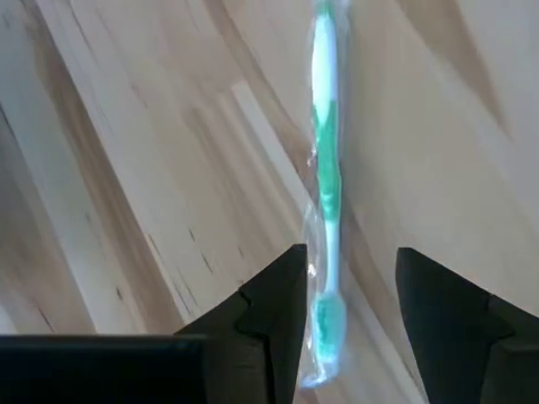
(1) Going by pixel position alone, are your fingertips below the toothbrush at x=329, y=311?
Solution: no
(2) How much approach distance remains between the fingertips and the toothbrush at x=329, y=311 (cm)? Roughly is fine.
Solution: about 5 centimetres
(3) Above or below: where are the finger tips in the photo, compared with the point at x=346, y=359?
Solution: above
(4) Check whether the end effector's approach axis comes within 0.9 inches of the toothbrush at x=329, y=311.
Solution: no
